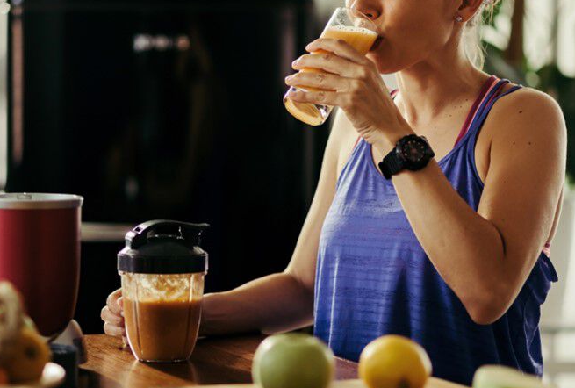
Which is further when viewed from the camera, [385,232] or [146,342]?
[385,232]

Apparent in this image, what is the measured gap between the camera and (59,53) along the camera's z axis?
128 inches

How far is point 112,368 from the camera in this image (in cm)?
159

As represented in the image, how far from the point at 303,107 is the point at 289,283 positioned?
1.15 ft

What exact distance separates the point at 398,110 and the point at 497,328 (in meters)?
0.40

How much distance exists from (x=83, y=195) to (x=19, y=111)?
0.97 feet

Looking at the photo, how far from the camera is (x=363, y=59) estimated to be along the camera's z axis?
1.80m

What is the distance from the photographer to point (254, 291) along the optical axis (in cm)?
196

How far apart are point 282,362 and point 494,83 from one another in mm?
936

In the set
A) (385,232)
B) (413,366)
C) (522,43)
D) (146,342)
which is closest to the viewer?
(413,366)

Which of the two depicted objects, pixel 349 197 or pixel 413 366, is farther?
pixel 349 197

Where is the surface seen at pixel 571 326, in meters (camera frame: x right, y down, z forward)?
(0.86, 0.40, 3.70)

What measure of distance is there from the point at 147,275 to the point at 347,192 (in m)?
0.53

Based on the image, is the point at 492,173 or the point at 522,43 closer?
the point at 492,173

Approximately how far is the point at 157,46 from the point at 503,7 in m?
1.18

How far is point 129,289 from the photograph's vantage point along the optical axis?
164cm

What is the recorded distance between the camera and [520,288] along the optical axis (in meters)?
1.82

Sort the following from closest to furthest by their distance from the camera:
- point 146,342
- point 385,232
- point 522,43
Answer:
point 146,342 → point 385,232 → point 522,43

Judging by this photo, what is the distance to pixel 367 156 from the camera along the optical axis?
206 cm

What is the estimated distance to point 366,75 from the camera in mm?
1794

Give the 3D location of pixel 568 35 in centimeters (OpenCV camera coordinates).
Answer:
(103, -58, 442)

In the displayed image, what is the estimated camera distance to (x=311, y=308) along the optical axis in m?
2.09

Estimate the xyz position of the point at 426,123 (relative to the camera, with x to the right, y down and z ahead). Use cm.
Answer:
(24, -12, 207)
